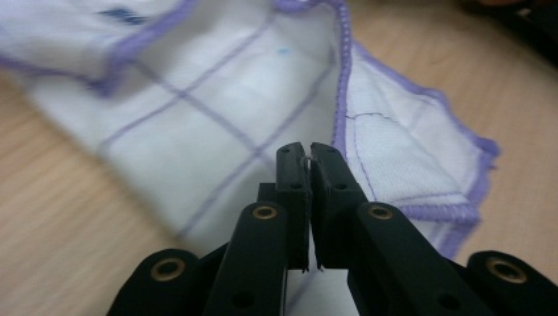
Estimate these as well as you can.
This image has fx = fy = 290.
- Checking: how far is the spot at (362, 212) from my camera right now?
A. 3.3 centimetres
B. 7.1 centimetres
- B.
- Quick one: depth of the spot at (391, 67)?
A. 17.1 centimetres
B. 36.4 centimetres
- A.
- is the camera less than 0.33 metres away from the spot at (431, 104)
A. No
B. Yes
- B.
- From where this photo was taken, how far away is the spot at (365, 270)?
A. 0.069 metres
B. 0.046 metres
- A.
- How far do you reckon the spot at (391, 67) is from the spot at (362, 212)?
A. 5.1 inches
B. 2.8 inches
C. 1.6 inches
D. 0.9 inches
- A.
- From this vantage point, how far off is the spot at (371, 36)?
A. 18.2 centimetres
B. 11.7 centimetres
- A.
